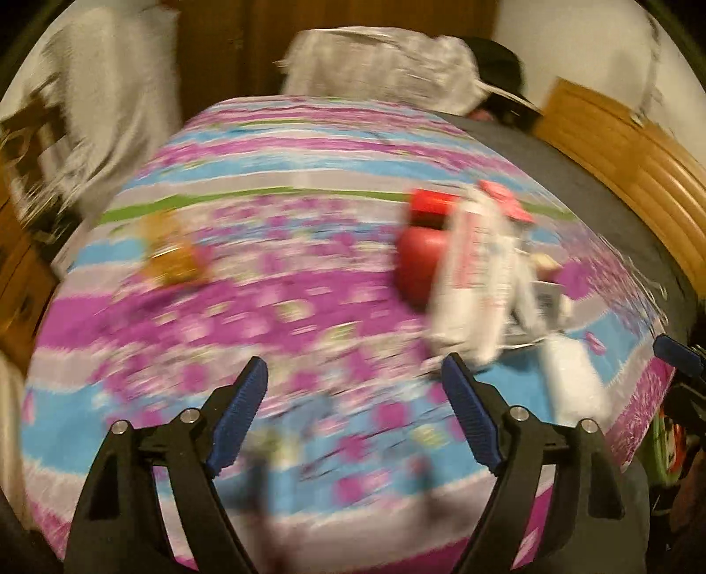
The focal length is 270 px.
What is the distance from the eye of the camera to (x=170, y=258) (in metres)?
0.177

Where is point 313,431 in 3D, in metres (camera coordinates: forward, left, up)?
(0.136, 0.024, -0.076)

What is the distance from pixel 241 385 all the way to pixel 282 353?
0.267ft

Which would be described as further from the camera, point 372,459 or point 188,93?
point 188,93

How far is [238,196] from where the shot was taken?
0.973 ft

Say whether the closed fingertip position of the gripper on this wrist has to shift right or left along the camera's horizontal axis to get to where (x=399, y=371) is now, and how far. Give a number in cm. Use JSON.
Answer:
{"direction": "right", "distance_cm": 2.8}

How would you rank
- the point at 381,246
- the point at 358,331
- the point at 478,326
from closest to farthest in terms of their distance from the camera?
the point at 478,326 → the point at 358,331 → the point at 381,246

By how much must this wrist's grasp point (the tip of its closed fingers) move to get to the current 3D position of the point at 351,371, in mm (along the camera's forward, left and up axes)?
(35, 3, -14)

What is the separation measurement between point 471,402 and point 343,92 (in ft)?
4.761

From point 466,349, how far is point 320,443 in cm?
10.3

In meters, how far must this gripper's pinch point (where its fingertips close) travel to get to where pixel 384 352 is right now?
0.051

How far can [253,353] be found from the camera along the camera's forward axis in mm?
164

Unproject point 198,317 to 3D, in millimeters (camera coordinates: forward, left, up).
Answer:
(176, 116, -17)

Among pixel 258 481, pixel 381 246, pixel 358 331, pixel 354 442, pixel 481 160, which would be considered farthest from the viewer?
pixel 481 160

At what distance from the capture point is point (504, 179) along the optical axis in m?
0.490

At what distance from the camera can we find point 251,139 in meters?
0.453

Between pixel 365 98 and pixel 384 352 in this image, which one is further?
pixel 365 98

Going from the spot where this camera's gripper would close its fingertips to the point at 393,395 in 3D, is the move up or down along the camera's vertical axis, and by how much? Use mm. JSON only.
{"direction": "down", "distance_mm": 28}

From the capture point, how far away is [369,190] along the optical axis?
0.344 metres

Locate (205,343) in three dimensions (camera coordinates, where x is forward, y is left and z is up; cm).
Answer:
(16.3, 10.3, -3.4)

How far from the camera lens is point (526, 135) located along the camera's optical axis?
1079 millimetres

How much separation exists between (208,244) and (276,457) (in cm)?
20.2

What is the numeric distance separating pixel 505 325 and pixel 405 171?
0.333 m

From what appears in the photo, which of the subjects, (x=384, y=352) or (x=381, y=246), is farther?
(x=381, y=246)

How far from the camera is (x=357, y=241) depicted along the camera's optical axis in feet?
0.854

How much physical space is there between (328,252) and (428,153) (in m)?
0.412

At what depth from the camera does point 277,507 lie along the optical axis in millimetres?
102
